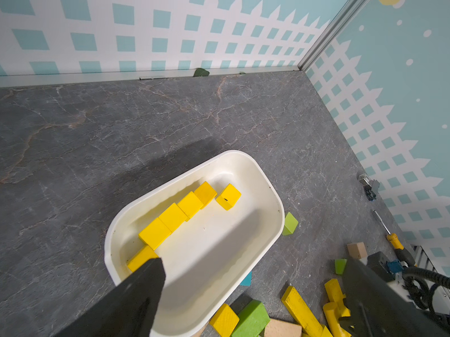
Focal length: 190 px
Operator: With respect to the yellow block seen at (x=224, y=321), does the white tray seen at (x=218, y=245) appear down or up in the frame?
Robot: up
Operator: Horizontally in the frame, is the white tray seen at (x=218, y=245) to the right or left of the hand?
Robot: left
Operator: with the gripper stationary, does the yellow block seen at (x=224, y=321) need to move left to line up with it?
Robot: No
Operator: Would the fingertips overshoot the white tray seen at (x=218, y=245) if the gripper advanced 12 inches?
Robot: Yes
